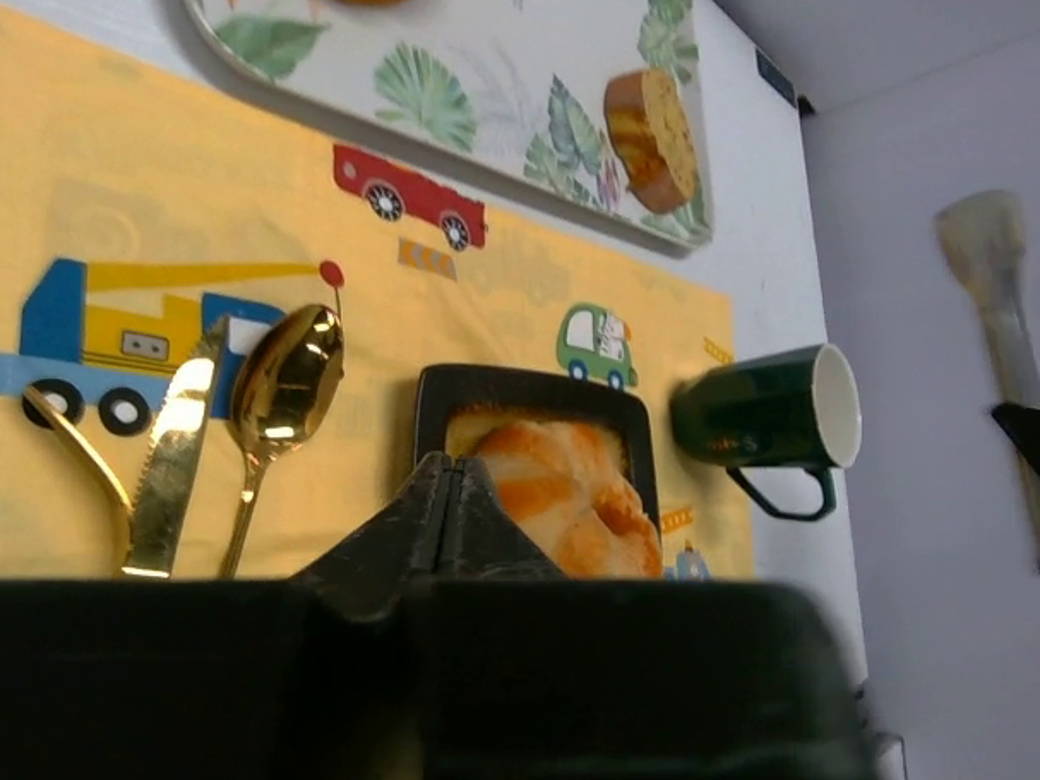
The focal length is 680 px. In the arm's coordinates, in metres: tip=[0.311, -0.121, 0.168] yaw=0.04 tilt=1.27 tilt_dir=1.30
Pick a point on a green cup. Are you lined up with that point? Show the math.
Green cup: pixel (775, 410)
Going straight down, the gripper lands at: (181, 510)
Error right in the picture ≈ 0.342 m
Error up in the picture ≈ 0.083 m
Picture right, in the arm's axes = (cos(yaw), sin(yaw)) = (cos(0.04), sin(0.04)) = (0.999, 0.040)
Picture up, in the arm's axes = (-sin(yaw), cos(yaw)) = (-0.040, 0.999)
Move = error right × picture right + error up × picture up = 0.342 × (0.999, 0.040) + 0.083 × (-0.040, 0.999) = (0.338, 0.097) m
Goal = tip + move = (0.311, -0.121) + (0.338, 0.097) = (0.649, -0.024) m
Distance to move = √(0.338² + 0.097²) = 0.352 m
Lined up (within 0.02 m)? 0.352 ≥ 0.02, so no
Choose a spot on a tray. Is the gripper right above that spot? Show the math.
Tray: pixel (489, 71)
Going straight down, the gripper lands at: (181, 510)
Error right in the picture ≈ 0.144 m
Error up in the picture ≈ 0.273 m
Picture right, in the arm's axes = (cos(yaw), sin(yaw)) = (cos(0.04), sin(0.04)) = (0.999, 0.040)
Picture up, in the arm's axes = (-sin(yaw), cos(yaw)) = (-0.040, 0.999)
Move = error right × picture right + error up × picture up = 0.144 × (0.999, 0.040) + 0.273 × (-0.040, 0.999) = (0.133, 0.278) m
Goal = tip + move = (0.311, -0.121) + (0.133, 0.278) = (0.444, 0.157) m
Distance to move = √(0.133² + 0.278²) = 0.308 m
Lined up (within 0.02 m)? 0.308 ≥ 0.02, so no
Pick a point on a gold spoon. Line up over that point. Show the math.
Gold spoon: pixel (283, 390)
Going straight down, the gripper lands at: (181, 510)
Error right in the picture ≈ 0.024 m
Error up in the picture ≈ 0.048 m
Picture right, in the arm's axes = (cos(yaw), sin(yaw)) = (cos(0.04), sin(0.04)) = (0.999, 0.040)
Picture up, in the arm's axes = (-sin(yaw), cos(yaw)) = (-0.040, 0.999)
Move = error right × picture right + error up × picture up = 0.024 × (0.999, 0.040) + 0.048 × (-0.040, 0.999) = (0.022, 0.049) m
Goal = tip + move = (0.311, -0.121) + (0.022, 0.049) = (0.333, -0.072) m
Distance to move = √(0.022² + 0.049²) = 0.054 m
Lined up before moving (within 0.02 m)? 0.054 ≥ 0.02, so no
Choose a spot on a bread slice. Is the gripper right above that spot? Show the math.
Bread slice: pixel (646, 115)
Going straight down, the gripper lands at: (181, 510)
Error right in the picture ≈ 0.276 m
Error up in the picture ≈ 0.298 m
Picture right, in the arm's axes = (cos(yaw), sin(yaw)) = (cos(0.04), sin(0.04)) = (0.999, 0.040)
Picture up, in the arm's axes = (-sin(yaw), cos(yaw)) = (-0.040, 0.999)
Move = error right × picture right + error up × picture up = 0.276 × (0.999, 0.040) + 0.298 × (-0.040, 0.999) = (0.264, 0.309) m
Goal = tip + move = (0.311, -0.121) + (0.264, 0.309) = (0.575, 0.188) m
Distance to move = √(0.264² + 0.309²) = 0.406 m
Lined up (within 0.02 m)? 0.406 ≥ 0.02, so no
